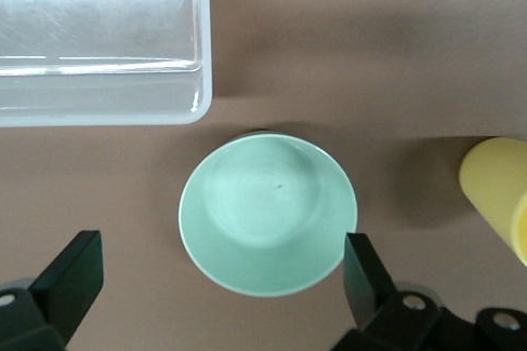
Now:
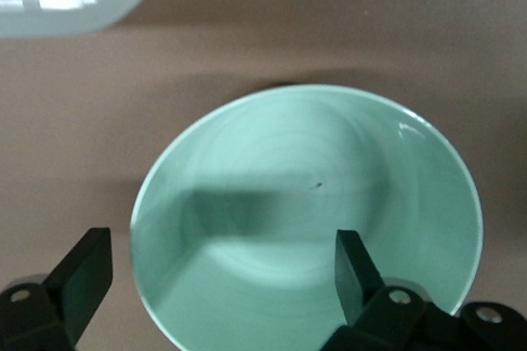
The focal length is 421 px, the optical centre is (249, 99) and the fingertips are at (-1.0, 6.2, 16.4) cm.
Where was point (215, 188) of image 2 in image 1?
[220, 190]
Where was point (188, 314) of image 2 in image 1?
[210, 259]
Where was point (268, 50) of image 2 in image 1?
[251, 111]
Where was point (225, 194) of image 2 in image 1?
[226, 194]
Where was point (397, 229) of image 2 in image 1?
[324, 211]
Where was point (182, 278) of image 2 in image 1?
[206, 241]
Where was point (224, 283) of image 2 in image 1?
[227, 244]
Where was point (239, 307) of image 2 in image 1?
[235, 257]
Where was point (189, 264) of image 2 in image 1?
[209, 233]
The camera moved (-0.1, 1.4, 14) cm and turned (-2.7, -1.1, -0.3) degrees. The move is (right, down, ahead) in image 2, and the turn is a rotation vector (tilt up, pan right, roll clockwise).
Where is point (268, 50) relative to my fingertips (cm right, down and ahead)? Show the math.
In image 1: (251, 111)
Lens distortion: small
Without the rotation = (251, 111) rotated by (2.7, 1.1, 0.3) degrees = (259, 91)
Parallax in y = 91 - 50 = 41 px
Pixels from centre = 91 - 99 = -8 px
Depth = (focal length * move down - pixels from centre * move ahead) / parallax = (421 * 1.4 - (-8) * 14) / 41 = (589.4 - (-112)) / 41 = 701.4 / 41 = 17.1 cm
Right of the camera = (x - centre x) * depth / focal length = (268 - 249) * 17.1 / 421 = 0.8 cm
Down from the camera = (y - centre y) * depth / focal length = (50 - 99) * 17.1 / 421 = -2.0 cm
From the fingertips = (right, down, depth) - fingertips = (0.8, -2.0, 17.1) - (-1.0, 6.2, 16.4) = (1.8, -8.2, 0.7) cm
Between the fingers? no
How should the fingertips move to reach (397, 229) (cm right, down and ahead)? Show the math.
In image 1: (324, 211)
Lens distortion: small
Without the rotation = (324, 211) rotated by (2.7, 1.1, 0.3) degrees = (331, 191)
Parallax in x = 331 - 397 = -66 px
Pixels from centre = 331 - 249 = 82 px
Depth = (focal length * move right - pixels from centre * move ahead) / parallax = (421 * (-0.1) - 82 * 14) / (-66) = (-42.1 - 1148) / (-66) = -1190.1 / (-66) = 18.0 cm
Right of the camera = (x - centre x) * depth / focal length = (397 - 249) * 18.0 / 421 = 6.3 cm
Down from the camera = (y - centre y) * depth / focal length = (229 - 99) * 18.0 / 421 = 5.6 cm
From the fingertips = (right, down, depth) - fingertips = (6.3, 5.6, 18.0) - (-1.0, 6.2, 16.4) = (7.3, -0.6, 1.6) cm
Between the fingers? no
